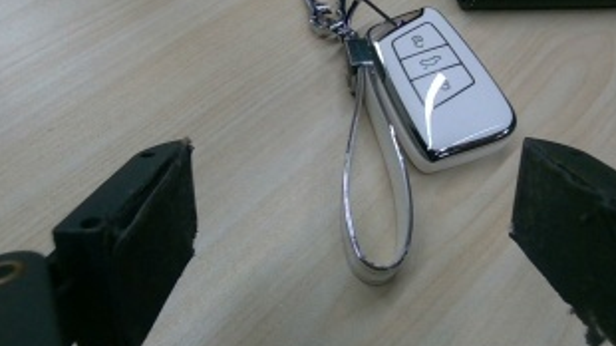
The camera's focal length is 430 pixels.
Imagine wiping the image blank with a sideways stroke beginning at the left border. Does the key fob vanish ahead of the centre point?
No
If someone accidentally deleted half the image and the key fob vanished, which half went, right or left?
Right
